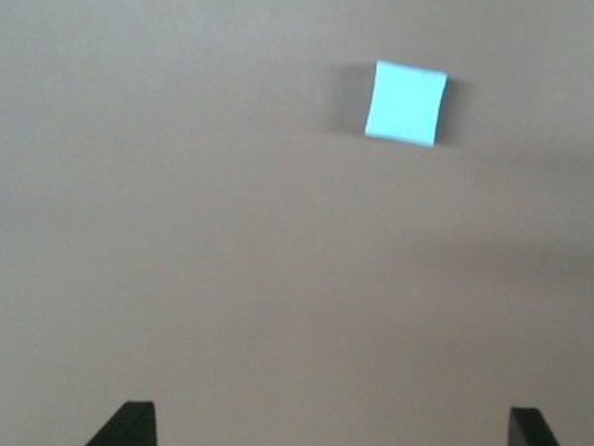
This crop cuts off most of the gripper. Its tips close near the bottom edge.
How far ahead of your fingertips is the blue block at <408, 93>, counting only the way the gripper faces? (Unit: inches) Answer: 13.4 in
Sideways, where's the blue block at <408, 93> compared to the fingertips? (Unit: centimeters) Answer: right 4.1 cm
